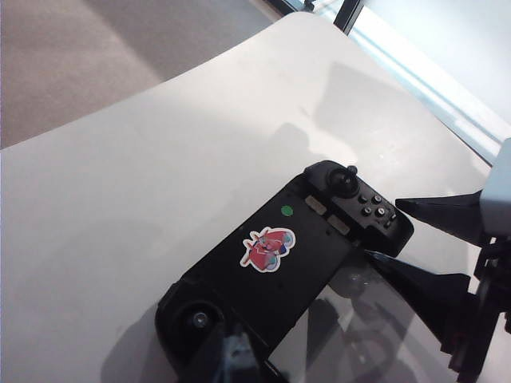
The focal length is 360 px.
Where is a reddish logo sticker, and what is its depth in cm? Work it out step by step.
Position in the image: (268, 245)
Edge pixels: (245, 245), (289, 252)
Size in pixels = √((289 − 245)² + (252 − 245)²) = 45 px
True size ≈ 3.5 cm
Depth = focal length × true size / size in pixels = 360 × 3.5 / 45 = 28.0 cm
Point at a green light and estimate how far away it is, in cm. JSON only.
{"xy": [286, 211], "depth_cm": 30.6}
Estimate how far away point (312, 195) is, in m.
0.321
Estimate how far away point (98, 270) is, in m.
0.269
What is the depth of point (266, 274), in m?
0.273
